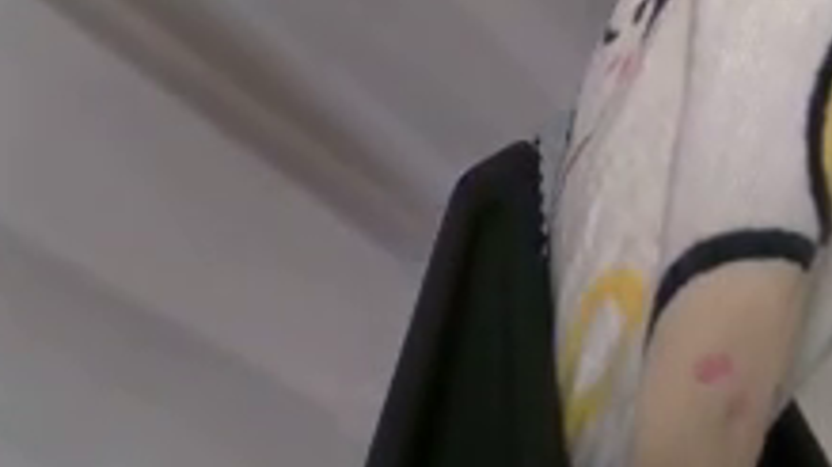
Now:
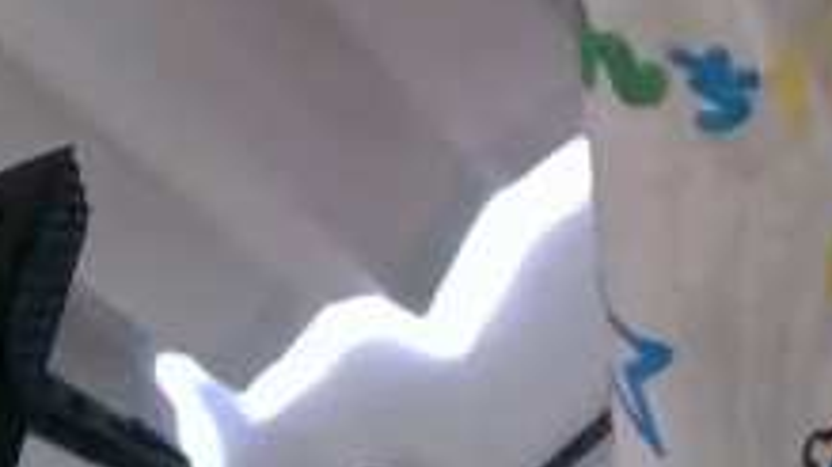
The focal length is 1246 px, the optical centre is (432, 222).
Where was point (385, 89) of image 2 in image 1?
[279, 394]
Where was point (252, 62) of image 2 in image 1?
[142, 415]
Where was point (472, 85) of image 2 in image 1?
[362, 360]
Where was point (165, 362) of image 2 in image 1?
out of view
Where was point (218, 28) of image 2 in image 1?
[100, 395]
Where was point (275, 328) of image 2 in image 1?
out of view
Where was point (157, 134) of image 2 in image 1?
out of view
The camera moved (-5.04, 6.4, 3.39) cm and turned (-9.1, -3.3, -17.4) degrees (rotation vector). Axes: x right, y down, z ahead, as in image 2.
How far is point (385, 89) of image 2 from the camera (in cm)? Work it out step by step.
In image 1: (279, 394)
Lens distortion: small
Corrected for the turn = (279, 394) rotated by (9.1, 3.3, 17.4) degrees = (337, 155)
Parallax in y = 155 - 89 = 66 px
Pixels from centre = 155 - 222 = -67 px
Depth = (focal length * move down - pixels from centre * move ahead) / parallax = (1246 * 6.4 - (-67) * 3.39) / 66 = (7974.4 - (-227.13)) / 66 = 8201.53 / 66 = 124.3 cm
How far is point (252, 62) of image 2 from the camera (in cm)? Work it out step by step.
In image 1: (142, 415)
Lens distortion: small
Corrected for the turn = (142, 415) rotated by (9.1, 3.3, 17.4) degrees = (204, 135)
Parallax in y = 135 - 62 = 73 px
Pixels from centre = 135 - 222 = -87 px
Depth = (focal length * move down - pixels from centre * move ahead) / parallax = (1246 * 6.4 - (-87) * 3.39) / 73 = (7974.4 - (-294.93)) / 73 = 8269.33 / 73 = 113.3 cm
